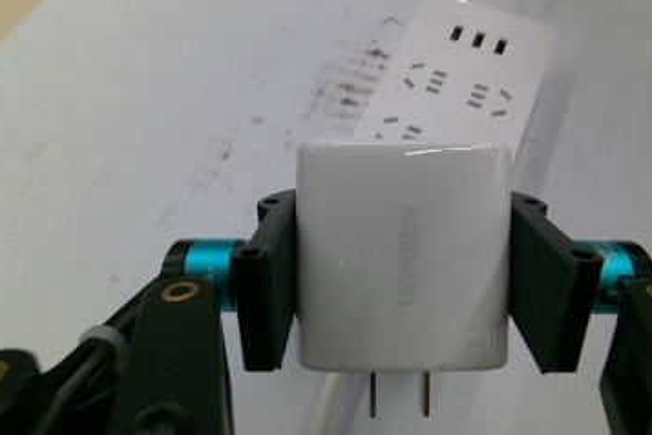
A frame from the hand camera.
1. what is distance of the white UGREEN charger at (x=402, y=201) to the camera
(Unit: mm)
about 87 millimetres
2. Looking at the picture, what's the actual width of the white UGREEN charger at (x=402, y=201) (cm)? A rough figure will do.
about 5 centimetres
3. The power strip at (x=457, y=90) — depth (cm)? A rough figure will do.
about 23 centimetres
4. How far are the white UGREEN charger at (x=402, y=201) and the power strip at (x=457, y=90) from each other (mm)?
about 163 millimetres
